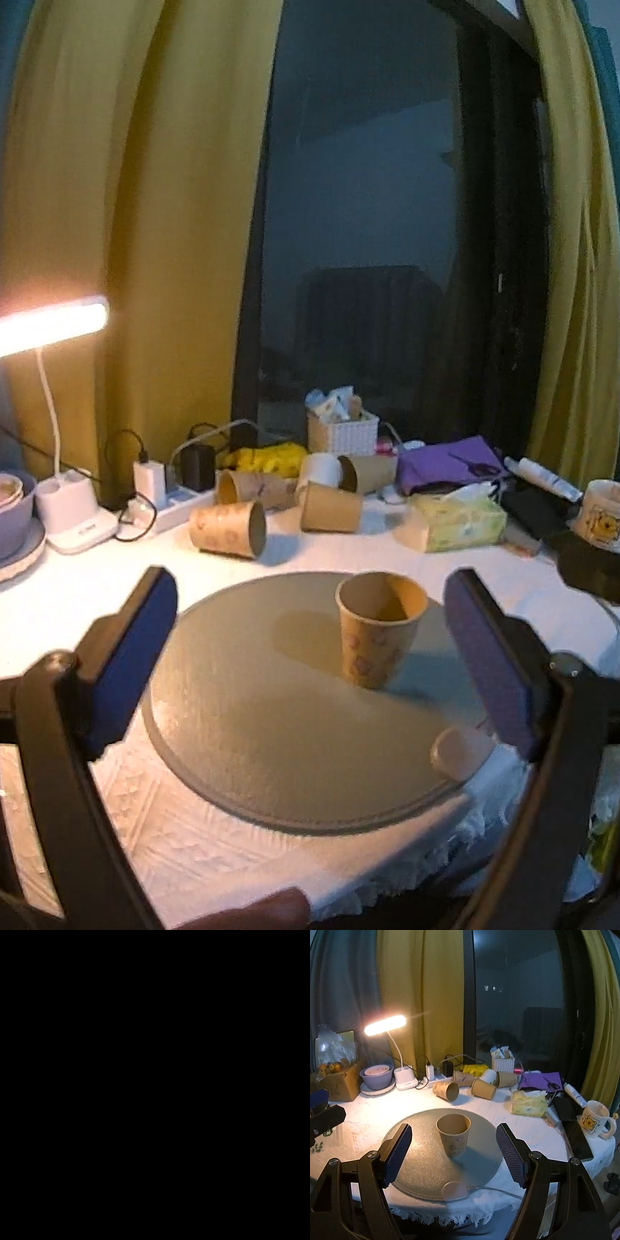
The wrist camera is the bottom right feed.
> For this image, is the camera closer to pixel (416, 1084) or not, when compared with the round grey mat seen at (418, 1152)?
no
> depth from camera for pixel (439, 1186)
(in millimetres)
I'd say 234 mm.
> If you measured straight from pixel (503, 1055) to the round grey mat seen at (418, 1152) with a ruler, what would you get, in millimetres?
My estimate is 525 mm.
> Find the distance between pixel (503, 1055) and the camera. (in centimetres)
Its depth is about 64.0 cm.
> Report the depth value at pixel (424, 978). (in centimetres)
Around 47.4 cm.
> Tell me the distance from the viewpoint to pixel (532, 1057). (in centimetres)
Roughly 93.7 cm.
